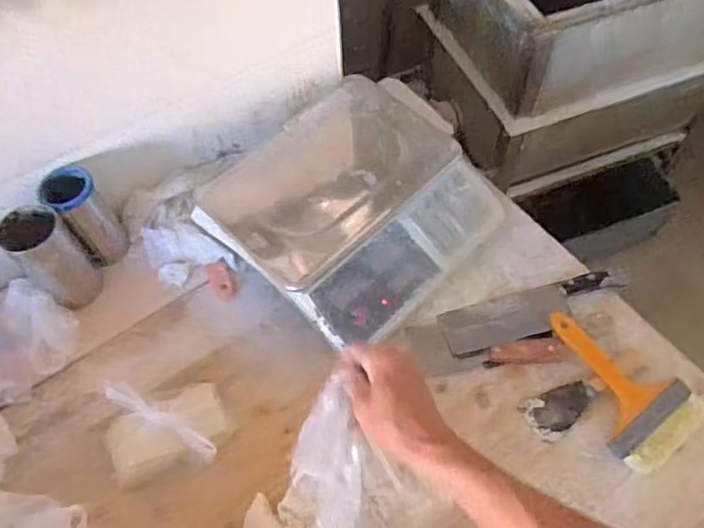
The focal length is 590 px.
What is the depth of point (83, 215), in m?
0.782
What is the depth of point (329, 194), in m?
0.784
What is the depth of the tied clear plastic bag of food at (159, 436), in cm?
72.2
